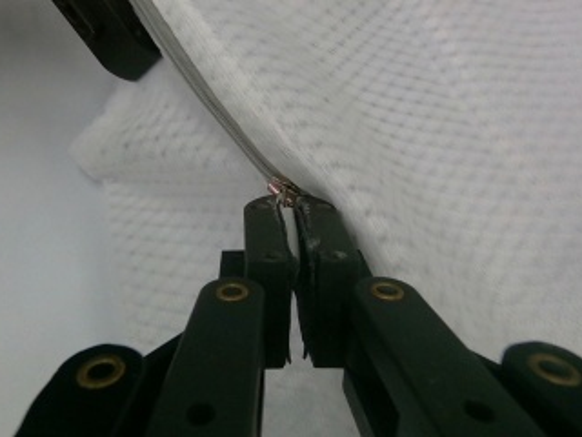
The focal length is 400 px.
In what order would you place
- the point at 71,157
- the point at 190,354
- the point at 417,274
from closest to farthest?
the point at 190,354
the point at 417,274
the point at 71,157

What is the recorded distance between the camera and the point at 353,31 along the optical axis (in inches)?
6.74

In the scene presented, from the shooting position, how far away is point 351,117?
13.9cm

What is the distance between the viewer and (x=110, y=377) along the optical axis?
5.5 centimetres

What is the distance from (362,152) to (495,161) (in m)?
0.058

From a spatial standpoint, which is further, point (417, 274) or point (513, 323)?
point (513, 323)

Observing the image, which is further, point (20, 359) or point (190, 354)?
point (20, 359)

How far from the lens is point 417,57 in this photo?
169 millimetres

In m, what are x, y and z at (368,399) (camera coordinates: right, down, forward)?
(0.013, 0.032, 0.070)

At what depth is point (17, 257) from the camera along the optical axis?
0.161 meters

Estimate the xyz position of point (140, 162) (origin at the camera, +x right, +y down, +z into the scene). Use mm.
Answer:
(-61, -23, 157)

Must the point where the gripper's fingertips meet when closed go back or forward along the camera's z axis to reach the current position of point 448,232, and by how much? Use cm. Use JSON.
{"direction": "forward", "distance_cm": 2.4}

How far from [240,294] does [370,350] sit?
2.4 centimetres

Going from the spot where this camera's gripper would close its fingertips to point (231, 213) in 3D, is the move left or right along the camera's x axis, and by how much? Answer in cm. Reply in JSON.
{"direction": "left", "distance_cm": 2.3}

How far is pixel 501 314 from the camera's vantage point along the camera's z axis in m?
0.124

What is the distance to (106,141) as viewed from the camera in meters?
0.162

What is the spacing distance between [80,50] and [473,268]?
22.0 cm

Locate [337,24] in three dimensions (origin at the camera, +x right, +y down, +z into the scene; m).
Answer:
(0.020, -0.083, 0.170)

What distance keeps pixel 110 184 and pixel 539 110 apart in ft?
0.568

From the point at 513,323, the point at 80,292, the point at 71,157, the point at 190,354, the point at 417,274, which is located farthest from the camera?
the point at 71,157

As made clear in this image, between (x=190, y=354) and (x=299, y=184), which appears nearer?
(x=190, y=354)

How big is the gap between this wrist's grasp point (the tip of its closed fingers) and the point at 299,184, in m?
0.018

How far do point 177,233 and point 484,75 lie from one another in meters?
0.136

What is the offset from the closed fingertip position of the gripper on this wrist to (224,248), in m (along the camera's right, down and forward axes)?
(-0.025, 0.005, 0.032)

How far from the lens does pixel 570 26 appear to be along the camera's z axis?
0.164m

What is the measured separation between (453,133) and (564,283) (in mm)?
62

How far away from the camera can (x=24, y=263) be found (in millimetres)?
160
